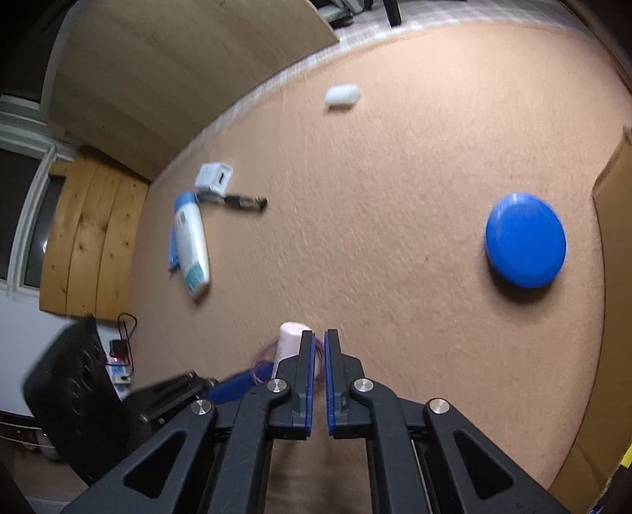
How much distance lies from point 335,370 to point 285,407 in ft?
0.088

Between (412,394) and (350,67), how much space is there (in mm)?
288

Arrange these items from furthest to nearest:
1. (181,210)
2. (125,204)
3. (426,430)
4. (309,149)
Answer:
(125,204) → (181,210) → (309,149) → (426,430)

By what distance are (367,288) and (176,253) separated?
26.5cm

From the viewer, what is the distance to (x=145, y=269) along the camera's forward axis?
1.233 feet

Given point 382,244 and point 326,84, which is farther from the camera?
point 326,84

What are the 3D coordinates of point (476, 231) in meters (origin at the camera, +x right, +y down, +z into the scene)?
(0.088, -0.023, 0.113)

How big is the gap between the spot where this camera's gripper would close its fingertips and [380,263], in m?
0.057

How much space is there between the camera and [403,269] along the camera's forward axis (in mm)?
134

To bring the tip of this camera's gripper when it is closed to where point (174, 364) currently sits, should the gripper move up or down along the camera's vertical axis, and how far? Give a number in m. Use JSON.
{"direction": "down", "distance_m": 0.084}

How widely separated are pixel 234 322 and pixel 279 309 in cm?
5.4

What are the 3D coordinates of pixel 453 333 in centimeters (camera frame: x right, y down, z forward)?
(7.2, 3.2, 11.3)

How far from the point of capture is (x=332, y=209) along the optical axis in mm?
167

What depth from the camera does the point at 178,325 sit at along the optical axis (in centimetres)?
26.7

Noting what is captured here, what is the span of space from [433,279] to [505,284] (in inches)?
1.65

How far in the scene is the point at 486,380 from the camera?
9.7 cm

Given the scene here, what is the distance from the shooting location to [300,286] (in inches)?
6.77

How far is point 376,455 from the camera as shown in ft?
0.165

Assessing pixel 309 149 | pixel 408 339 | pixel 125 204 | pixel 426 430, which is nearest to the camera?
pixel 426 430

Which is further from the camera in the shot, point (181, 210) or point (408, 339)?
point (181, 210)

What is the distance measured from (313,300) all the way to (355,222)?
5.9 centimetres

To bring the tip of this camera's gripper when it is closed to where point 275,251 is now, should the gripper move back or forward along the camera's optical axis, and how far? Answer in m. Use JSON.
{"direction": "forward", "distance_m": 0.061}

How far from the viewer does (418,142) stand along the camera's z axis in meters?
0.138

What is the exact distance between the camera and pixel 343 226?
0.526 ft

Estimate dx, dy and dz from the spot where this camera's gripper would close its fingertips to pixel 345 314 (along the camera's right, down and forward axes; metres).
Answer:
(0.016, -0.011, 0.021)

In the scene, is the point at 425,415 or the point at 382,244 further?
the point at 382,244

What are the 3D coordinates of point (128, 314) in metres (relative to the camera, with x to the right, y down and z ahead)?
(-0.410, 0.090, 0.407)
